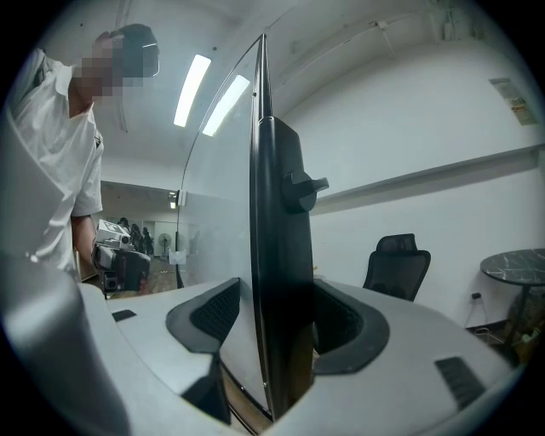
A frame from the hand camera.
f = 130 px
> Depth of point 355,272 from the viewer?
About 1.105 m.
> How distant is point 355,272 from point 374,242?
About 0.360 m.
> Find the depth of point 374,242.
About 1.008 m.
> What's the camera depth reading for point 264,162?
About 0.096 m.
